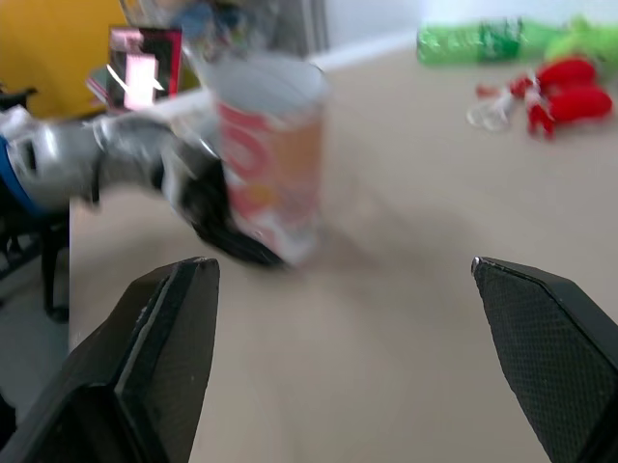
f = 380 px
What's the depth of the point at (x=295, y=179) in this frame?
25.6 centimeters.
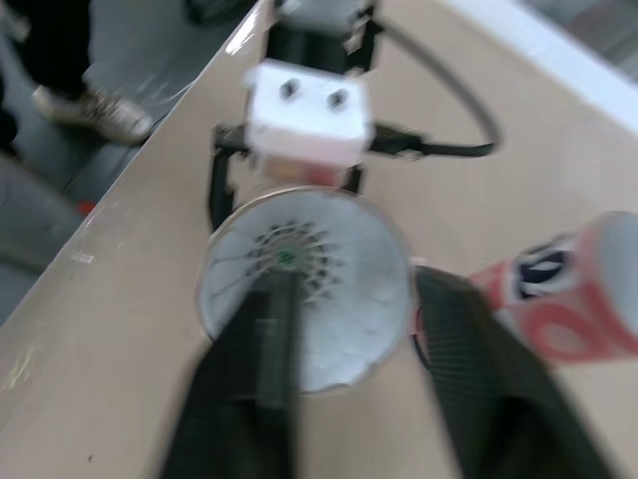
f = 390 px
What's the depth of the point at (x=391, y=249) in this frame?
13.2 centimeters.
